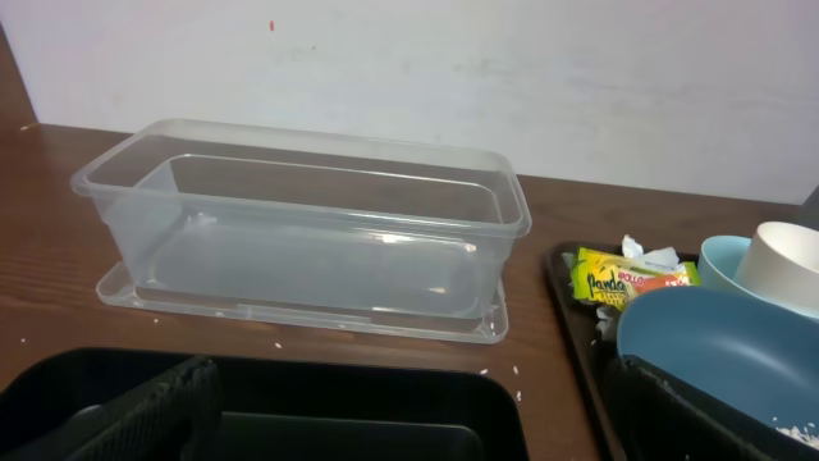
What two moves in the plane normal to the approach direction would put the TCP in line with the black tray at 305,410? Roughly is fine. Answer in a sentence.
7 centimetres left and 14 centimetres down should do it.
How far are the tips of the gripper jaws from the snack wrapper at 612,277? Roughly is fine. Tell me briefly.
Roughly 30 centimetres.
How far do I shift left or right to line up with the white cup at 777,273? Roughly is fine. Tell me briefly.
29 centimetres right.
what's the forward distance to the white cup at 777,273 from the fingertips along the gripper's axis
Roughly is fine. Tell me briefly.
20 centimetres more.
